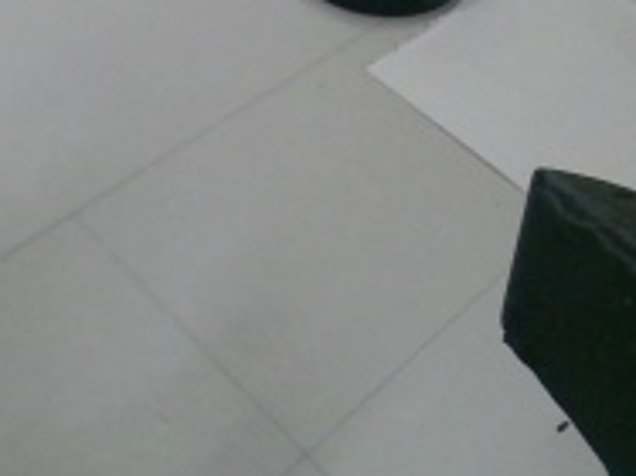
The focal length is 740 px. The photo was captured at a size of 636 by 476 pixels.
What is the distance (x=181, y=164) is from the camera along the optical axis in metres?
0.218

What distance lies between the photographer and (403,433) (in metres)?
0.182

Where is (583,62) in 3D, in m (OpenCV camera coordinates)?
(0.089, -0.060, 0.276)

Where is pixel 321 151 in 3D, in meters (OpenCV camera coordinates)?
(0.000, -0.026, 0.231)

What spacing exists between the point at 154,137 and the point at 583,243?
15.3 centimetres

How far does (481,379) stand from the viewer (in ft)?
0.639

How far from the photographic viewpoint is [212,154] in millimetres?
222

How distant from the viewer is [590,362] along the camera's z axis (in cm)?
9.5

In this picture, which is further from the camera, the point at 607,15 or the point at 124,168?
the point at 607,15

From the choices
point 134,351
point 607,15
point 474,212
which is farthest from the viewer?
point 607,15

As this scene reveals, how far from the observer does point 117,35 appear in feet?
0.806

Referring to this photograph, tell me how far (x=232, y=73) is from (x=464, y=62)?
0.080 meters

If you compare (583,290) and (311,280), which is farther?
(311,280)

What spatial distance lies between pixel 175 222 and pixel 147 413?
2.26 inches

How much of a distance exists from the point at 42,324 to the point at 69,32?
0.113 metres

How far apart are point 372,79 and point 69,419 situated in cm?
15.0

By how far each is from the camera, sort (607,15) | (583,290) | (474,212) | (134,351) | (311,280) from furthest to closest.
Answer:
(607,15), (474,212), (311,280), (134,351), (583,290)

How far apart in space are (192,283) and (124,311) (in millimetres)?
20

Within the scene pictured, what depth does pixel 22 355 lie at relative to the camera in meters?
0.173

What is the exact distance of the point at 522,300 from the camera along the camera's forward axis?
108 millimetres

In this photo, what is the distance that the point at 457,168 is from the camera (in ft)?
0.777

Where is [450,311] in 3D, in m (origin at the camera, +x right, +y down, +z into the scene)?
(0.034, 0.020, 0.205)

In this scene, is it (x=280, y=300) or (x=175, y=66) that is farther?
(x=175, y=66)
